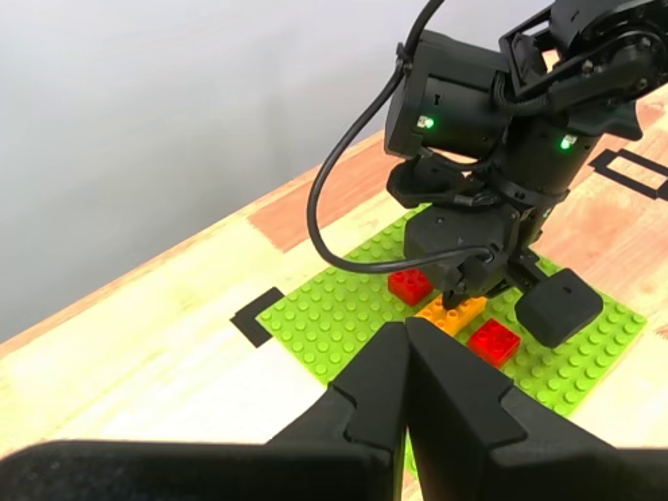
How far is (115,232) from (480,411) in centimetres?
118.1

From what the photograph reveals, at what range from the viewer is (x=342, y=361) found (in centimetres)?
46.0

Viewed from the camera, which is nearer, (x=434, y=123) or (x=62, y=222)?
(x=434, y=123)

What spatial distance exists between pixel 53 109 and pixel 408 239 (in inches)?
32.15

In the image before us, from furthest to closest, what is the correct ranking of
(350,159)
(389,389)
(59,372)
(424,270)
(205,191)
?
1. (205,191)
2. (350,159)
3. (59,372)
4. (424,270)
5. (389,389)

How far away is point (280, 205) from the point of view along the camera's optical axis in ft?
2.012

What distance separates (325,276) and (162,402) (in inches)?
7.37

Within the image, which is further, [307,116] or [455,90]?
[307,116]

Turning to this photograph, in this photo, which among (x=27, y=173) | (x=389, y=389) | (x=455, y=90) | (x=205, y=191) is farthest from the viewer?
(x=205, y=191)

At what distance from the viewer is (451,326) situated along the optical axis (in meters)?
0.465

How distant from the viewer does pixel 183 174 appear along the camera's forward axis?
3.860ft

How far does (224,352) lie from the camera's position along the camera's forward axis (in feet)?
1.564

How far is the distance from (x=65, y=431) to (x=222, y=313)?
15.9 cm

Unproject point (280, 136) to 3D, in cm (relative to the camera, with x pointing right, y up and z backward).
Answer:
(-12.9, 27.9, -129.9)

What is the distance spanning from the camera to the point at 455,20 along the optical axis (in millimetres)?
1490

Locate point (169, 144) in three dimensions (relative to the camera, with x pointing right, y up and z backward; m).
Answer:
(-0.343, 0.220, -1.112)

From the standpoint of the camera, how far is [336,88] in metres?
1.331

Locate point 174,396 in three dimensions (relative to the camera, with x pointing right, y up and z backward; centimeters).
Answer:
(-13.3, -12.2, -45.0)

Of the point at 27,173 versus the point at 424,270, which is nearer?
the point at 424,270

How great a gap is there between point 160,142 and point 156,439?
79.9 centimetres

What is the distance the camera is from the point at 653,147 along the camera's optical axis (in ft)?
2.143

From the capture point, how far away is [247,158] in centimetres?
126.7

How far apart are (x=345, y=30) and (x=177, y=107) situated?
0.452m
